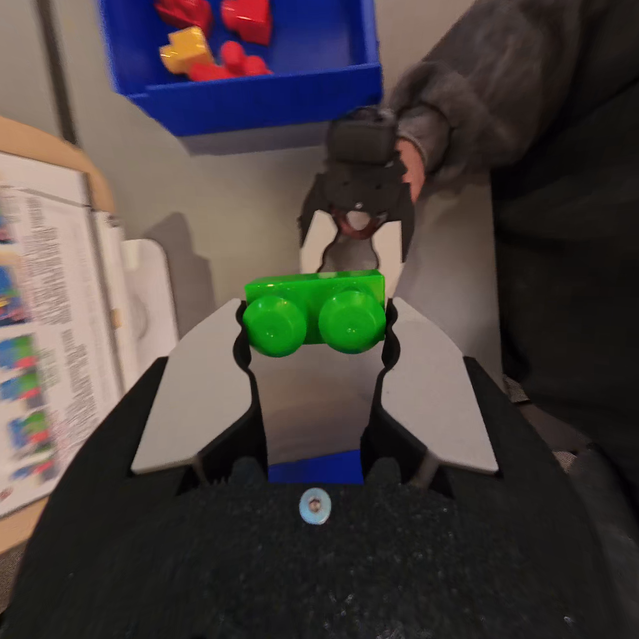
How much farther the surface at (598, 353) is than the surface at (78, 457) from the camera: 238 mm.
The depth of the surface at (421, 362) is 87 mm.
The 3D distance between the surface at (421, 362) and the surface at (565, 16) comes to 405 mm.
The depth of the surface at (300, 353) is 408 mm.
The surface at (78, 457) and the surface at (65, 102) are 547 mm apart.
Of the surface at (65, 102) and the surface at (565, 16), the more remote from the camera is the surface at (65, 102).
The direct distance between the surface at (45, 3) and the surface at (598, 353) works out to 828 mm.
